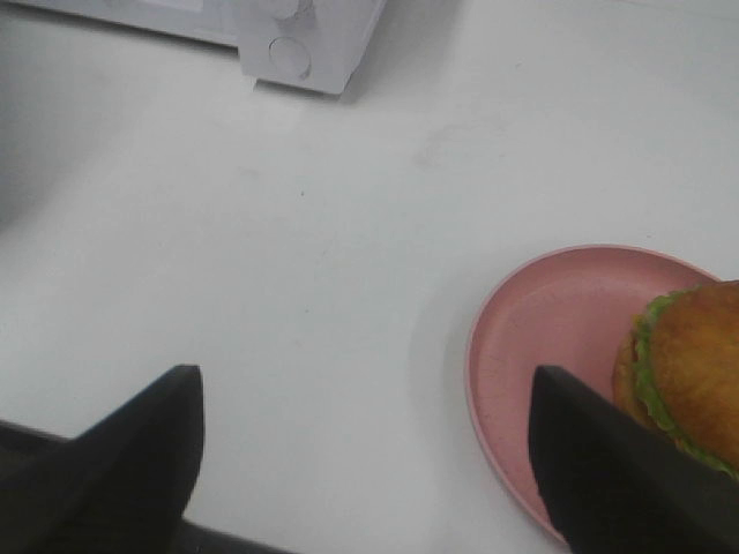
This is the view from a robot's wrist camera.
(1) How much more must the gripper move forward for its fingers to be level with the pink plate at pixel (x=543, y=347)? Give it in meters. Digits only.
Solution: 0.222
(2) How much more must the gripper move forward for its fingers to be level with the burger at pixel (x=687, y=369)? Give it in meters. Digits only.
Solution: 0.125
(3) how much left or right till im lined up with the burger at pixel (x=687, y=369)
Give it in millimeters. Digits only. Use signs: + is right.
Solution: +147
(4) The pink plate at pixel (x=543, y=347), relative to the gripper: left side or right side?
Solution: right
